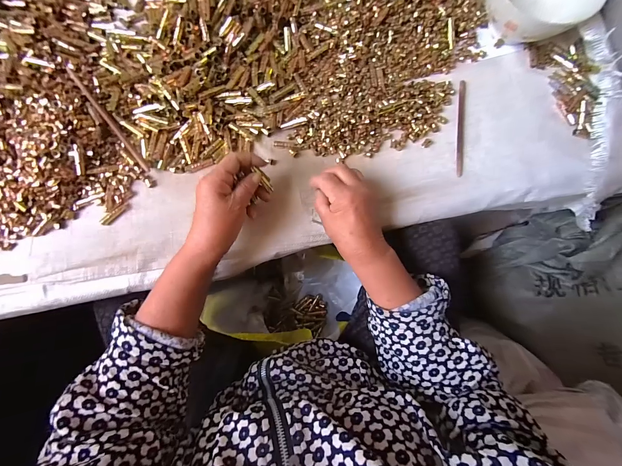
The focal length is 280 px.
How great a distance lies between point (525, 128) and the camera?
400 millimetres

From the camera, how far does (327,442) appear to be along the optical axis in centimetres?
23.7

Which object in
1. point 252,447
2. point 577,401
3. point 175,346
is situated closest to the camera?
point 252,447

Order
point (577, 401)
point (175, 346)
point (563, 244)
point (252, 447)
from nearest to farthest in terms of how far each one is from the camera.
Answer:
point (252, 447) → point (175, 346) → point (577, 401) → point (563, 244)

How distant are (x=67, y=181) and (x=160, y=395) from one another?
314 millimetres

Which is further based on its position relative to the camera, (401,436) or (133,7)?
(133,7)

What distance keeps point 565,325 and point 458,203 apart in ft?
1.489

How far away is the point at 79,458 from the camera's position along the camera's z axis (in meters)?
0.238

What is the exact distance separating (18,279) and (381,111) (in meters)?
0.545

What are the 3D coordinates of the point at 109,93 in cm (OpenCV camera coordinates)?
(-28.9, -20.0, 40.0)

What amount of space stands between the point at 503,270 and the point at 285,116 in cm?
56.9

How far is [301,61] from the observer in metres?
0.426

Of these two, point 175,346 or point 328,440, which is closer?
point 328,440

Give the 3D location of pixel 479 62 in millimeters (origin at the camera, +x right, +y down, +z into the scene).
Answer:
(257, -262, 427)

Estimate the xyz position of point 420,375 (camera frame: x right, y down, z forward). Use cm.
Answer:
(12.4, 16.1, 31.5)

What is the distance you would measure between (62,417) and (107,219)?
23.6 centimetres

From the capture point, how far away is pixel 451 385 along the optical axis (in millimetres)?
303

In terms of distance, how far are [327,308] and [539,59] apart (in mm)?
569

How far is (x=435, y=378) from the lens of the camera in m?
0.308

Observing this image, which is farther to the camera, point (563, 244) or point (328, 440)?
point (563, 244)

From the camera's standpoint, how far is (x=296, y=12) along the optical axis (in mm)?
439

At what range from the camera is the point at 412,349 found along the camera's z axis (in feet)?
1.046

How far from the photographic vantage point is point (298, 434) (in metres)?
0.249
